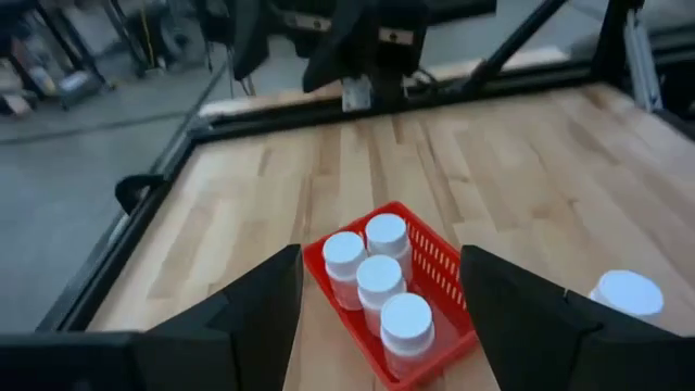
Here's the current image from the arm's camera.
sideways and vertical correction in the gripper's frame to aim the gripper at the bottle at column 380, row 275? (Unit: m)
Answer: 0.013 m right, then 0.094 m down.
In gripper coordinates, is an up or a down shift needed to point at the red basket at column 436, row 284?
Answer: Down.
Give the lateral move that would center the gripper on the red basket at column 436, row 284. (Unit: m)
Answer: 0.071 m right.
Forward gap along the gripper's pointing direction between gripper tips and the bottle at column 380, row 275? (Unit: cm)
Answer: Approx. 14.1 cm.
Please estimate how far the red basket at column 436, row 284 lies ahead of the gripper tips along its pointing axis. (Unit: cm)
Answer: Approx. 19.3 cm.
